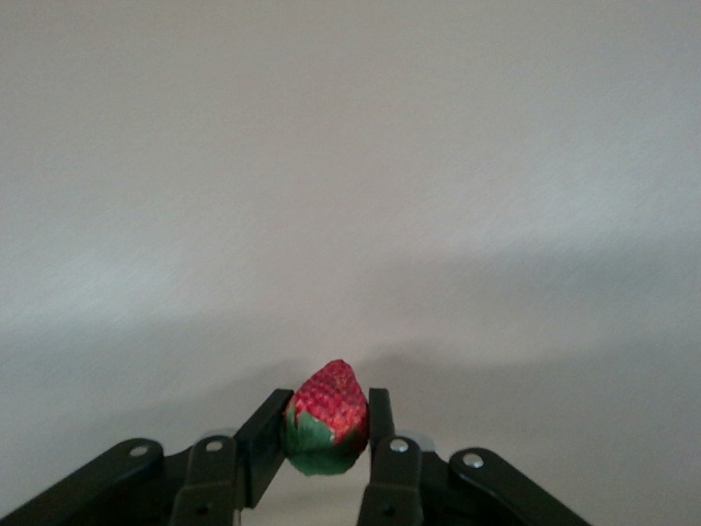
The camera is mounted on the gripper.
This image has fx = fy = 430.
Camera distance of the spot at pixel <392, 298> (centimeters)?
21.0 cm from the camera.
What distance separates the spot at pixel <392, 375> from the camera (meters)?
The spot at pixel <392, 375> sits about 0.209 m away.
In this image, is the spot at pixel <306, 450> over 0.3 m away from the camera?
no
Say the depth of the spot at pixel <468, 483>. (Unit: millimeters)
It's roughly 102 mm from the lens.
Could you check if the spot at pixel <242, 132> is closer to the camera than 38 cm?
yes
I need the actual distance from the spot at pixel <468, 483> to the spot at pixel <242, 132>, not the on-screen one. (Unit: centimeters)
Just about 18.2 cm.
